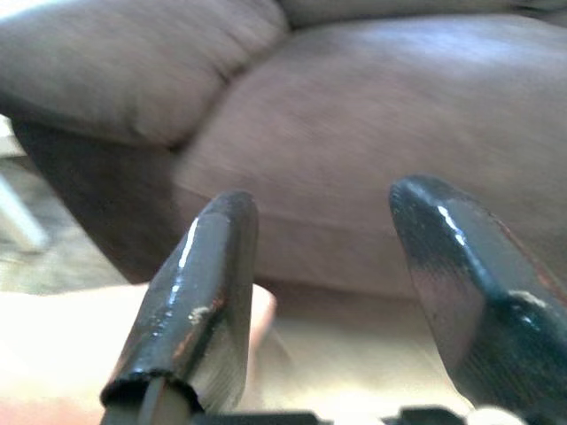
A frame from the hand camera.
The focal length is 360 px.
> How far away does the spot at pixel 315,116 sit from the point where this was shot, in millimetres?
394 mm.
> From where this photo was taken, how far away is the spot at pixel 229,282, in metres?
0.062 m.
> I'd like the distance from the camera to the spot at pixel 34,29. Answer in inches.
13.7 in.
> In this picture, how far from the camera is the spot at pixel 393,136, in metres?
0.360 m.
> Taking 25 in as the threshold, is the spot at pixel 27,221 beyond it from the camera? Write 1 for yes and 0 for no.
1
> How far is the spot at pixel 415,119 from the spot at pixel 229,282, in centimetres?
35.0 cm.
